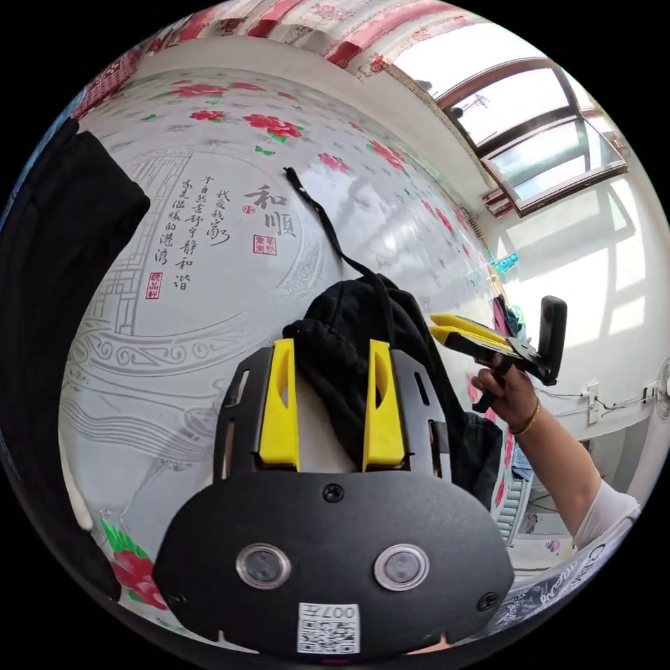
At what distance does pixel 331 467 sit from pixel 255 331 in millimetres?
149

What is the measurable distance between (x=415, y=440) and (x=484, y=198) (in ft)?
6.68

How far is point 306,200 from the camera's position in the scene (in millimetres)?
247

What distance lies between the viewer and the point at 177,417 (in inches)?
4.45

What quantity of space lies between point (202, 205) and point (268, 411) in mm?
237

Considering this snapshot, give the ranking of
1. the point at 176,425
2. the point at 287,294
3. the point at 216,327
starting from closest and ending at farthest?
the point at 176,425
the point at 216,327
the point at 287,294

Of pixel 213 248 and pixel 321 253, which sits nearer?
pixel 213 248

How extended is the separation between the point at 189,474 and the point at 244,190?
31.2 centimetres

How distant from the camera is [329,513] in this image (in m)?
0.04

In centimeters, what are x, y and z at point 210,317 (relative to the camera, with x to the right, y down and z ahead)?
(-10.9, -2.0, 14.7)

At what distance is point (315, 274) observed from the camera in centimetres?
22.0

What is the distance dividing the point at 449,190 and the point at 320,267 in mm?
1681

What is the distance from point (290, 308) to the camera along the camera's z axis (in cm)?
19.2

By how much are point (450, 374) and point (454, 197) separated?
5.524 feet

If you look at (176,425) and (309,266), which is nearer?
(176,425)

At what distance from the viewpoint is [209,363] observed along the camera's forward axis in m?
0.14

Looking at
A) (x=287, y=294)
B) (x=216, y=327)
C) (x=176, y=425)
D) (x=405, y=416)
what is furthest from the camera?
(x=287, y=294)

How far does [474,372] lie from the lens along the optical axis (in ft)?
1.34

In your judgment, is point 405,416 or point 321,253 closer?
point 405,416

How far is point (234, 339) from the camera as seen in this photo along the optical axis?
155 millimetres

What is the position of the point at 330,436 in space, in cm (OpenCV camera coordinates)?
(-0.6, 9.3, 17.7)

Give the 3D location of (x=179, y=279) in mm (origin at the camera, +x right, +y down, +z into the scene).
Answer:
(-141, -55, 136)

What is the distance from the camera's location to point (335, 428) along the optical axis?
17.6 centimetres
